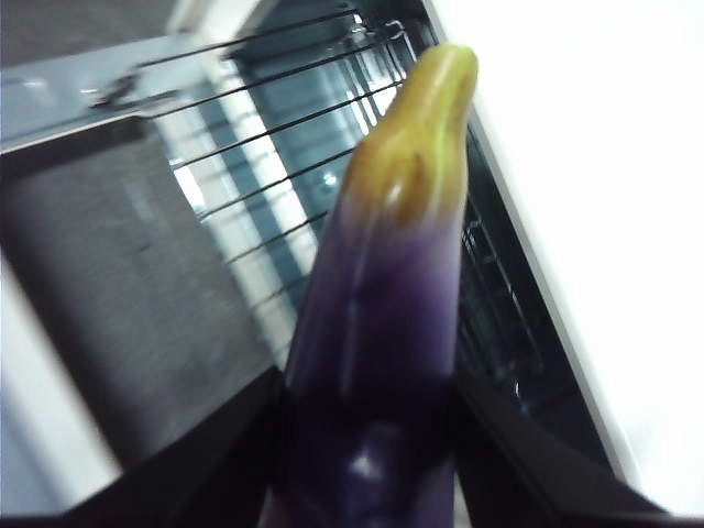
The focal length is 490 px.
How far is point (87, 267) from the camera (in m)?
0.26
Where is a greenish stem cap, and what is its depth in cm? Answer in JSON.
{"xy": [424, 132], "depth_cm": 9.7}
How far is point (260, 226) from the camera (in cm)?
30.8
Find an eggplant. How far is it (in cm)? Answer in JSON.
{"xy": [380, 364], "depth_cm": 9.0}
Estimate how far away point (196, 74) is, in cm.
28.5
